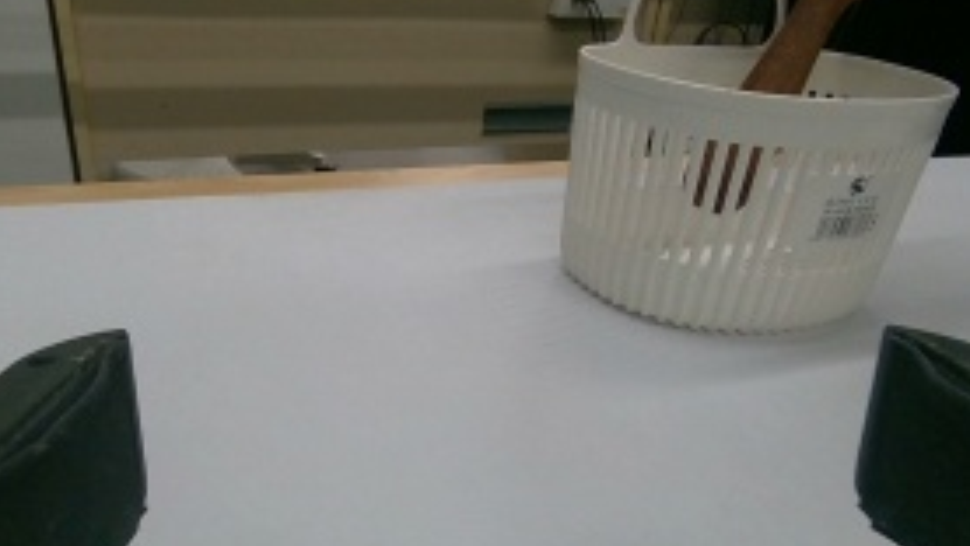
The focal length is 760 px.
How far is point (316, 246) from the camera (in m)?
0.379
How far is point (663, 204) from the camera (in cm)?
30.4
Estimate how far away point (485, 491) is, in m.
0.226
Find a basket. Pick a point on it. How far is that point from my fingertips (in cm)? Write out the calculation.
Where the fingertips would meet: pixel (482, 362), depth: about 11.4 cm
Basket: pixel (740, 190), depth: about 28.8 cm
Forward = object depth - fingertip depth = 28.8 - 11.4 = 17.4 cm
Right of the fingertips: about 11.3 cm
Down from the fingertips: about -5.4 cm
Distance = sqrt(forward^2 + right^2 + down^2) = sqrt(17.4^2 + 11.3^2 + (-5.4)^2) = 21.4 cm
